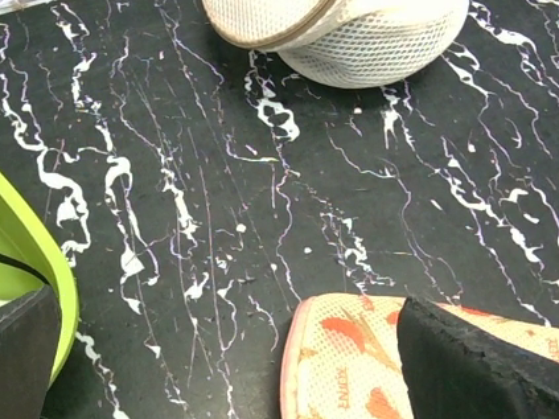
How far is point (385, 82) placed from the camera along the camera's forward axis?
0.43 metres

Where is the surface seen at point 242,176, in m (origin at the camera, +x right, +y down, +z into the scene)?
(-0.028, -0.024, 0.420)

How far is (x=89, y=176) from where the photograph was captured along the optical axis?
408 millimetres

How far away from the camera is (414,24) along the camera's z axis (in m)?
0.41

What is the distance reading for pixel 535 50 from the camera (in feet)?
1.64

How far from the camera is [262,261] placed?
1.287ft

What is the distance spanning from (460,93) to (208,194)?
0.721 feet

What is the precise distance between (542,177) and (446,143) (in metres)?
0.07

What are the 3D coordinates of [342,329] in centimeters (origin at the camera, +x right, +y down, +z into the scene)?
(3.6, 7.0, 33.4)

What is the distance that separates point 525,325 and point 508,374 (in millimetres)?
306

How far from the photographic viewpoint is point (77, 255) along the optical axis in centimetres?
38.1

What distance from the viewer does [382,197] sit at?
0.42 meters

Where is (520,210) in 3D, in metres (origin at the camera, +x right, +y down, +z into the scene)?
(0.173, 0.001, 0.429)

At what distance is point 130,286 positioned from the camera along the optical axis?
1.230 ft

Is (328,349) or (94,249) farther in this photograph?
(94,249)

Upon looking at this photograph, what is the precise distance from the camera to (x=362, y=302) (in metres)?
0.35

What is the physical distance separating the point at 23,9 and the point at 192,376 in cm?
33.9

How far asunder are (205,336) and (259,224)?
0.09m

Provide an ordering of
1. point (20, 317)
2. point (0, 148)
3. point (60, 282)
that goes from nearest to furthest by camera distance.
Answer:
point (20, 317) < point (60, 282) < point (0, 148)

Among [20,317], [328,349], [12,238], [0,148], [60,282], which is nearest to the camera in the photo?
[20,317]

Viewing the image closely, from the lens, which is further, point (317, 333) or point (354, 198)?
point (354, 198)

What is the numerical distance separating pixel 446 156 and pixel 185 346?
0.24 metres

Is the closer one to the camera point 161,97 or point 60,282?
point 60,282
